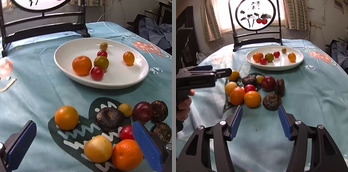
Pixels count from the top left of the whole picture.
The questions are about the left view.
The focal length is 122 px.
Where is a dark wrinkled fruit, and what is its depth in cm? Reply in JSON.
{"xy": [110, 119], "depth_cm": 18.5}
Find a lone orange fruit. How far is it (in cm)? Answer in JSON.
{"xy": [66, 117], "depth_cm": 17.7}
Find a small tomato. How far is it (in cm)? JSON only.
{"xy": [126, 132], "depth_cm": 16.3}
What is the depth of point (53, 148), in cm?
16.4
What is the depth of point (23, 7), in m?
0.364
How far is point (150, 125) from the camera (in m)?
0.198
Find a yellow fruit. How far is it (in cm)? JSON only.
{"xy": [98, 151], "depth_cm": 13.6}
